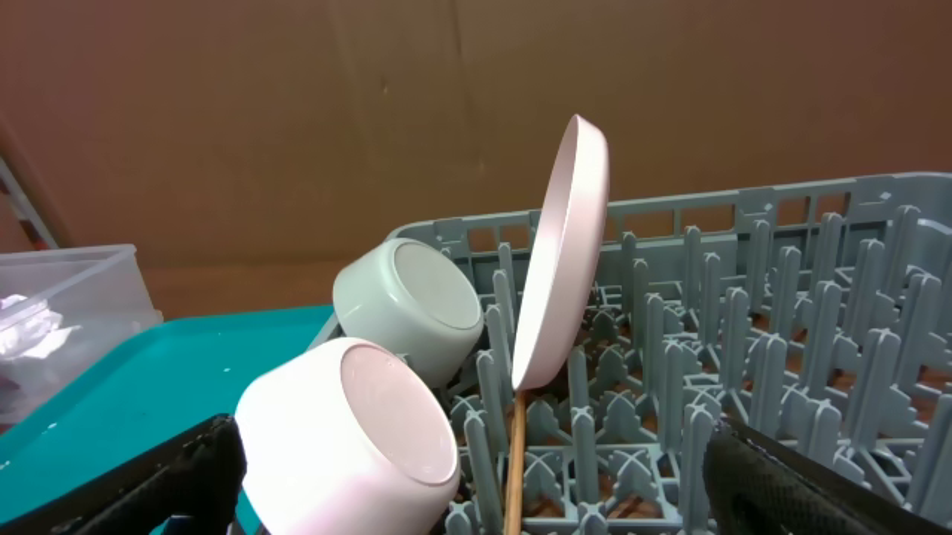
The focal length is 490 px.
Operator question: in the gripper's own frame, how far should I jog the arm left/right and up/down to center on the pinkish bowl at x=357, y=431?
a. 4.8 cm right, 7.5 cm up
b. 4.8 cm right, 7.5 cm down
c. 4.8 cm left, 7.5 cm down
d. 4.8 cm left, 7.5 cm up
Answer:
c.
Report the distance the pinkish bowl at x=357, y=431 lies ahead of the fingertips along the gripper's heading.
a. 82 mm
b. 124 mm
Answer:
a.
